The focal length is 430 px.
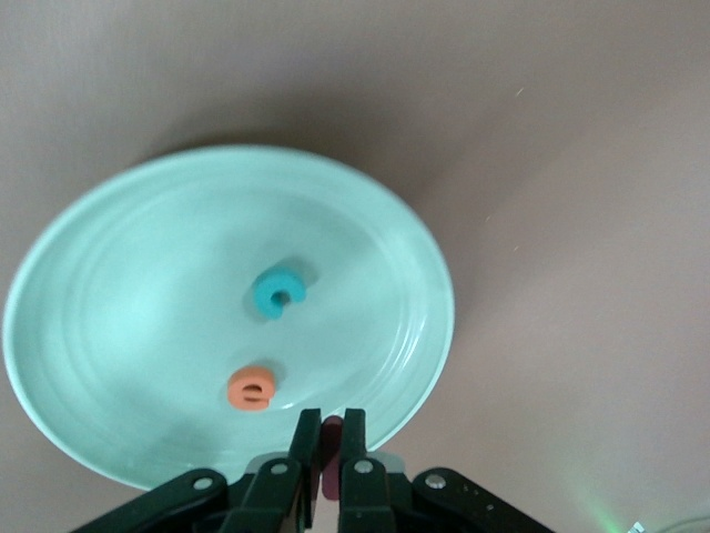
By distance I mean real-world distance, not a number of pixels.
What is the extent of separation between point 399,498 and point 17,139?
0.181m

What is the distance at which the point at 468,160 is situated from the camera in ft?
0.684

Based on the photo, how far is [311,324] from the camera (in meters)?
0.222

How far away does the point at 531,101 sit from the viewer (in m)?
0.203

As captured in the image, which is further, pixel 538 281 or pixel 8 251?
pixel 538 281

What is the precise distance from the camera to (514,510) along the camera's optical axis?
99mm

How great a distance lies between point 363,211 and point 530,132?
0.313ft

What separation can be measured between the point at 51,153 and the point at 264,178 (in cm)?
8.1

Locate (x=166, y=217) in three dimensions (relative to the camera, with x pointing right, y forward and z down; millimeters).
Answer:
(-78, 175, -22)

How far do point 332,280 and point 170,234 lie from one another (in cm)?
7.6

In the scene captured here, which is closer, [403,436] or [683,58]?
[683,58]

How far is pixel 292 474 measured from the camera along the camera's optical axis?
0.115 m

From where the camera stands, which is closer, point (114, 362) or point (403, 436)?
point (114, 362)

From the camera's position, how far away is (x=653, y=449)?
0.386m

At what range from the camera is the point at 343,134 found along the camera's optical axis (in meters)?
0.188

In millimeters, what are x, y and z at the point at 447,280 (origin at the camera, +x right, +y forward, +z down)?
(42, 204, 4)

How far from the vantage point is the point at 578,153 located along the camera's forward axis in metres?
0.223

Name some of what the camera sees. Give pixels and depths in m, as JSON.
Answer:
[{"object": "pale green plate", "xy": [133, 255], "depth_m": 0.180}]
